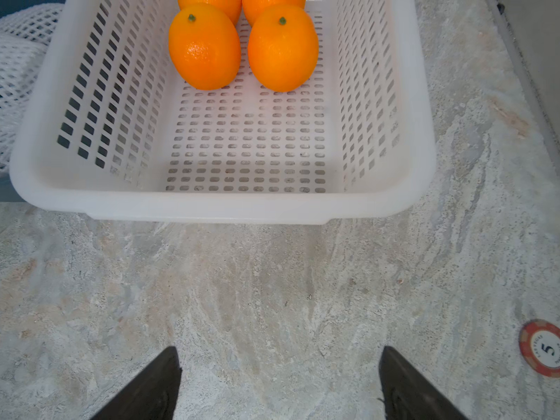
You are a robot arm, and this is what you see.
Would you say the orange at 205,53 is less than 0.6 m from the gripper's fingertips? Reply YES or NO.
YES
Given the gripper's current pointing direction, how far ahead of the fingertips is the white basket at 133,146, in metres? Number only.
0.178
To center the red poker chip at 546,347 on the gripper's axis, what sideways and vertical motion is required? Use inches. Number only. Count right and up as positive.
[9.0, -3.5]
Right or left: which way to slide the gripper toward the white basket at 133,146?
left
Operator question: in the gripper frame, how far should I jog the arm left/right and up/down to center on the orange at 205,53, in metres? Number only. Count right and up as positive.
[-0.073, 0.124]
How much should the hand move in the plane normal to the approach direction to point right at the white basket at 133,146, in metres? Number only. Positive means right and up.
[-0.144, 0.046]
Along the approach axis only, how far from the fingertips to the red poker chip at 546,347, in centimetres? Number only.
7.4
